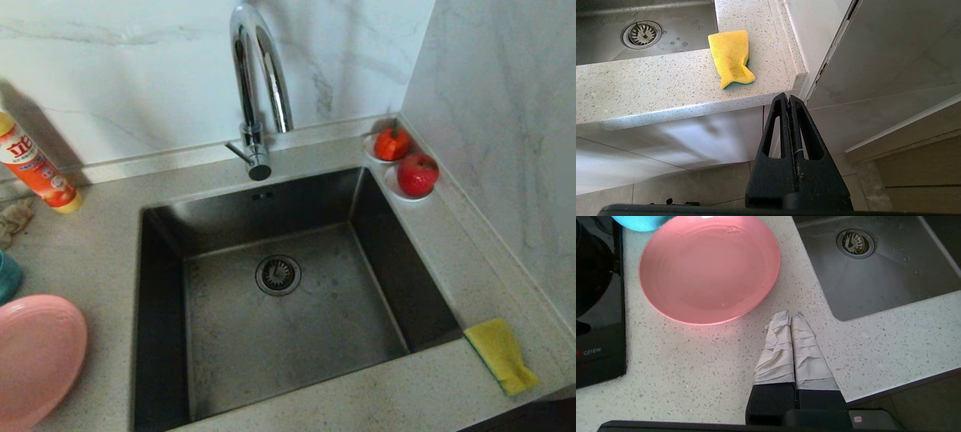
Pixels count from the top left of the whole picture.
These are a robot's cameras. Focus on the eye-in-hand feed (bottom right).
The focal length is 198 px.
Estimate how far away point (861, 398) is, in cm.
23.5
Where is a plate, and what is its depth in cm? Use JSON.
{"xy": [708, 268], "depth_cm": 29.4}
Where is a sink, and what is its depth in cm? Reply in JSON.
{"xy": [879, 276], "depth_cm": 55.2}
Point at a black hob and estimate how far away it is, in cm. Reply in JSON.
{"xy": [597, 315], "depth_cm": 26.7}
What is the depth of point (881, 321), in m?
0.27
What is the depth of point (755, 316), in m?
0.27
